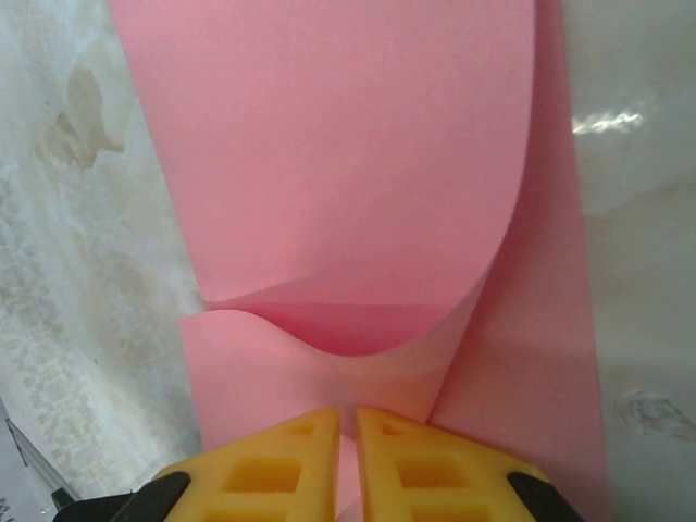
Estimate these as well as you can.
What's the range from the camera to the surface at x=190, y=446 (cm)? Roughly 16.4 centimeters.
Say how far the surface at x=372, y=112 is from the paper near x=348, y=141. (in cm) Estimated: 0.7 centimeters.
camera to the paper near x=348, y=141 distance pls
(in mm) Its depth is about 71 millimeters.
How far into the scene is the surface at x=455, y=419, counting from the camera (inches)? Maybe 2.9 inches.
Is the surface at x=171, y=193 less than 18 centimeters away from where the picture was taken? yes
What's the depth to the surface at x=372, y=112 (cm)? It's 6.6 centimeters away.
